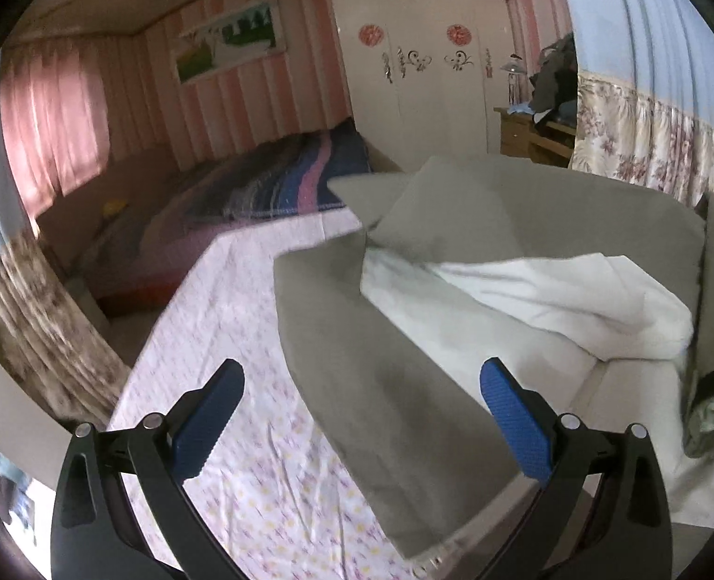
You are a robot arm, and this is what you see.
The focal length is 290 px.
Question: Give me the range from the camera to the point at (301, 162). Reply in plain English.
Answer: About 155 cm from the camera.

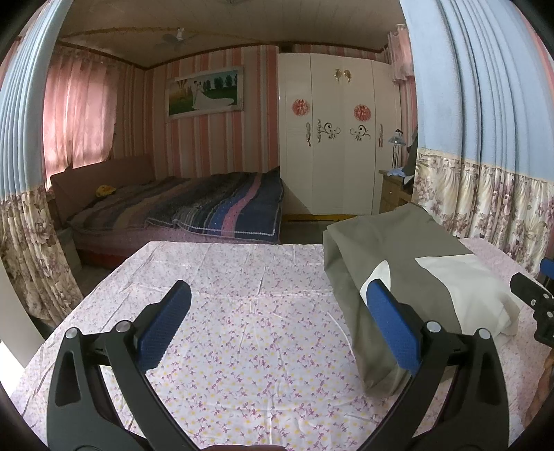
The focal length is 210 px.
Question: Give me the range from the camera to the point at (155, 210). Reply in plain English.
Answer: About 147 cm from the camera.

